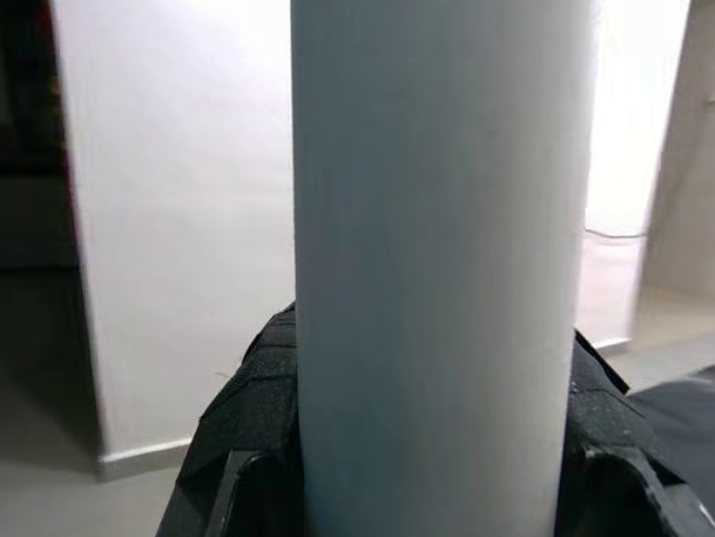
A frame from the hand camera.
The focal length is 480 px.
I'd like the distance from the camera to the spot at pixel 409,413. (in cm) Digits only.
Answer:
6
Would you say the spot at pixel 561,487 sits under 14 centimetres away from the camera? (yes/no)
Answer:
Yes
Could you estimate how far the spot at pixel 331,521 is from the camera (cm)? Digits only.
Answer:
6
So how far away from us is the spot at pixel 534,202 in this picture (cm)? Digits only.
Answer:
6
